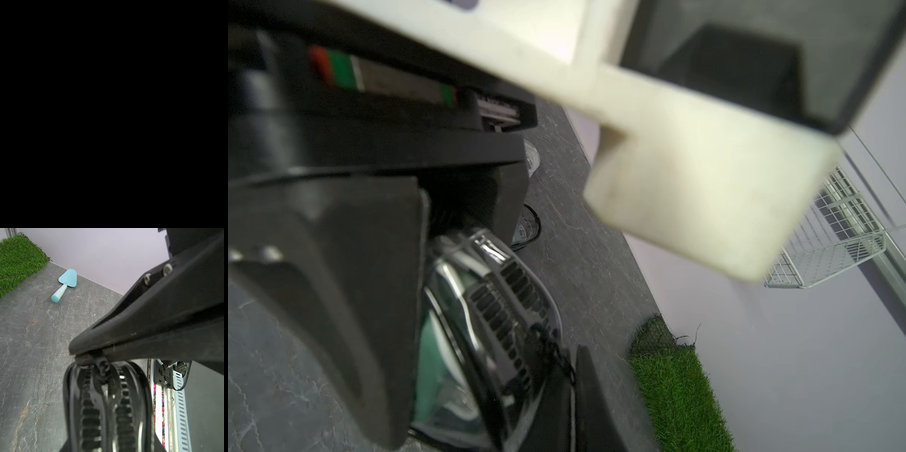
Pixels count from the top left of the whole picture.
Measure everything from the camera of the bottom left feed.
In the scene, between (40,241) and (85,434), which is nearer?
(85,434)

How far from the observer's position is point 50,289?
482 millimetres

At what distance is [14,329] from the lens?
1.189 ft

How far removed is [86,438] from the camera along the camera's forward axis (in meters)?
0.06

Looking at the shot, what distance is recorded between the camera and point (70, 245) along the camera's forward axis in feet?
1.73

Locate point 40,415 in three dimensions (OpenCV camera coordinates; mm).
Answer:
(-164, 162, 285)

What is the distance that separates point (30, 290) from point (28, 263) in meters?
0.10

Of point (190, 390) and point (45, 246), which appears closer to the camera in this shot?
point (190, 390)

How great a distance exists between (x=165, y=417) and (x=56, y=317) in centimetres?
45.3

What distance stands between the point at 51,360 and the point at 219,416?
0.58 metres

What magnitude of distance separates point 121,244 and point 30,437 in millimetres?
624

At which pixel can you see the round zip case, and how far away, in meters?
[103, 411], 0.072 meters

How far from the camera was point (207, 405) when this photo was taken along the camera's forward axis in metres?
0.45

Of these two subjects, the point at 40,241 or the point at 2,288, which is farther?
the point at 40,241

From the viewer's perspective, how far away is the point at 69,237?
50.7 centimetres

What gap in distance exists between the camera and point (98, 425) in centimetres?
6.4

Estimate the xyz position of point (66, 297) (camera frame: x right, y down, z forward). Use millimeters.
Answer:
(-179, -155, 489)

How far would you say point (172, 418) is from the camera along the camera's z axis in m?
0.38
